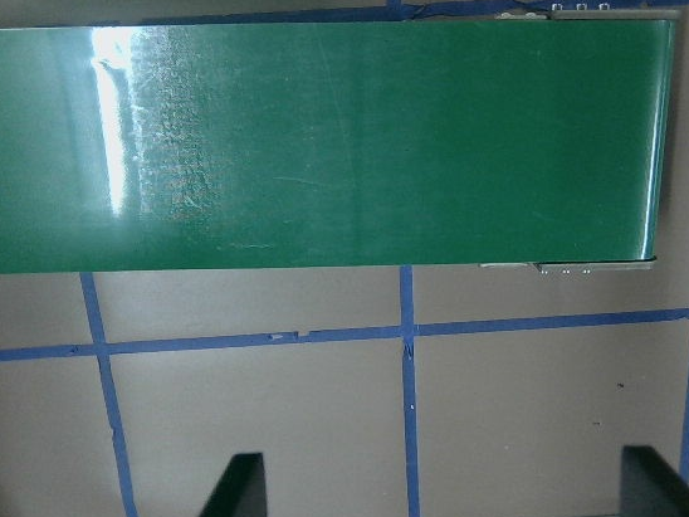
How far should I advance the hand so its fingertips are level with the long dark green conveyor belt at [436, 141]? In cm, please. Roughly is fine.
22 cm
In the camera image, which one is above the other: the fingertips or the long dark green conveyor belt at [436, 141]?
the long dark green conveyor belt at [436, 141]
